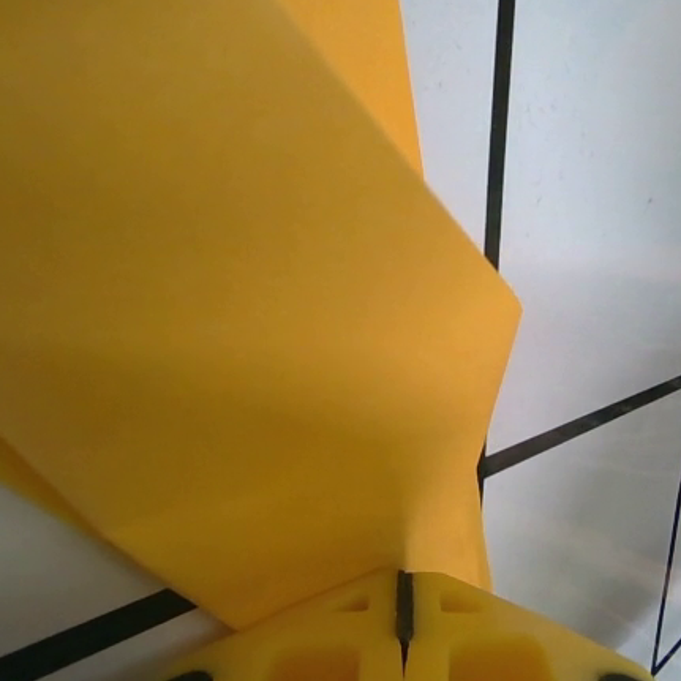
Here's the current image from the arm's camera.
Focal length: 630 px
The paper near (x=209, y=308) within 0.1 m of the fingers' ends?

Yes

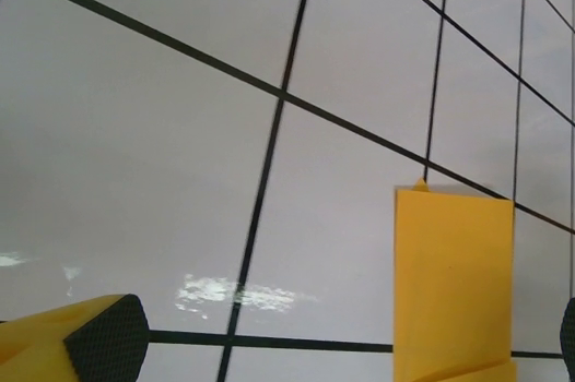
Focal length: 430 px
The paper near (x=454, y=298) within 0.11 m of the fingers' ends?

No

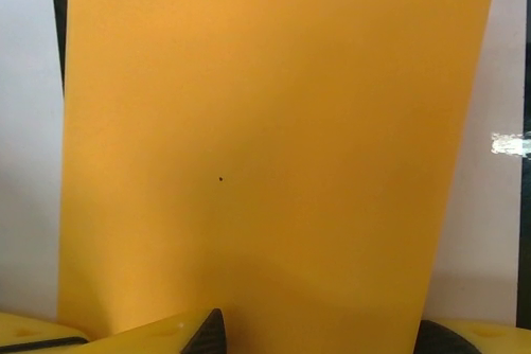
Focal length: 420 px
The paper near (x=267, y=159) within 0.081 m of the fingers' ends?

Yes

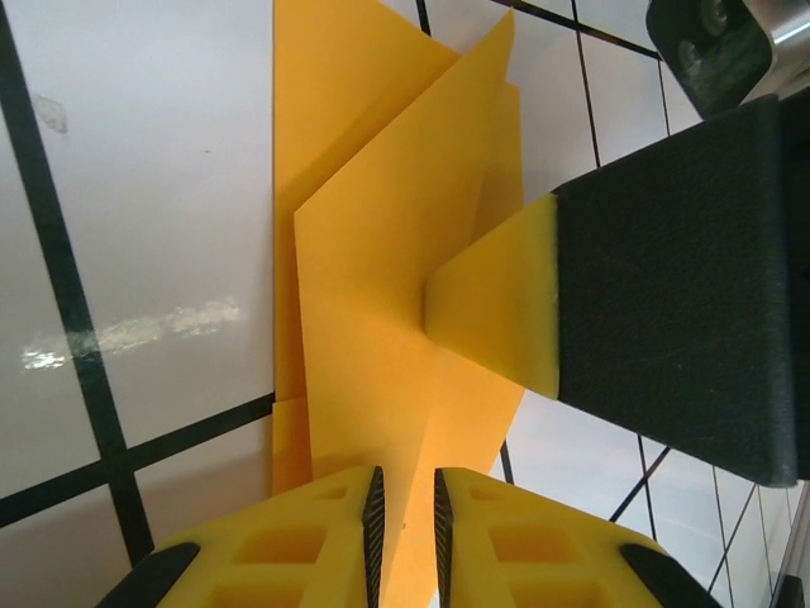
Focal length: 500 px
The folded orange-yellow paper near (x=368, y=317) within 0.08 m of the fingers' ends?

Yes

